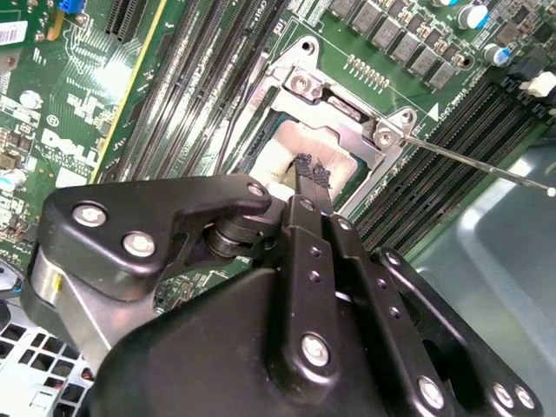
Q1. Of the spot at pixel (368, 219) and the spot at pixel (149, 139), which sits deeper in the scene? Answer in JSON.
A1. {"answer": "spot at pixel (368, 219)"}

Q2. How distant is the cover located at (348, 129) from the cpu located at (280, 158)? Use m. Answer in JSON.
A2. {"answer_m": 0.034}

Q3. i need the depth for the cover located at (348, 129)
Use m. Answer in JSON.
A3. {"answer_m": 0.155}

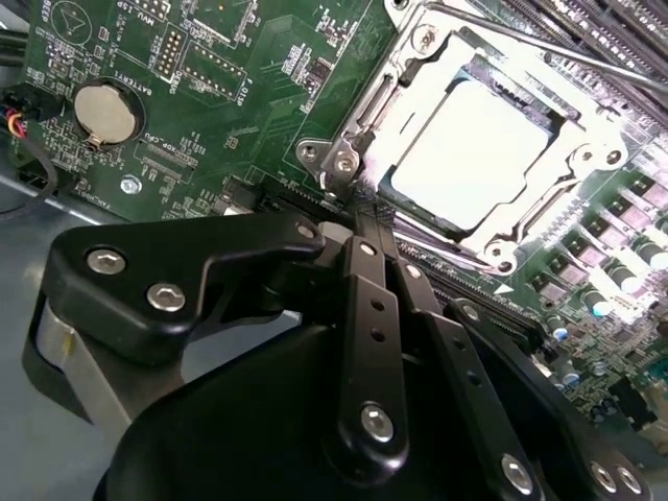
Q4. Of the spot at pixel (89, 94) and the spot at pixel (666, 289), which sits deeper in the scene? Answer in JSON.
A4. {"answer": "spot at pixel (666, 289)"}

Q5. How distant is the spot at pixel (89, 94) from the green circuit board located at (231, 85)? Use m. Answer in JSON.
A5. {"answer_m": 0.046}

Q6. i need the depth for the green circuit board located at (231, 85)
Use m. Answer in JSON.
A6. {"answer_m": 0.138}

